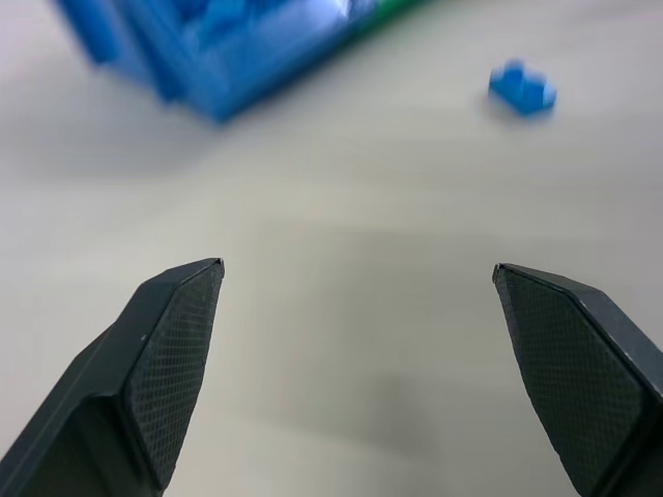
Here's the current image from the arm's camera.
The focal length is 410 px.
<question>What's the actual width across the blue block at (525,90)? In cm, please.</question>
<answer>Looks like 1.9 cm.</answer>
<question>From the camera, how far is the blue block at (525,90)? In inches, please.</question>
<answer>The depth is 7.5 in.</answer>
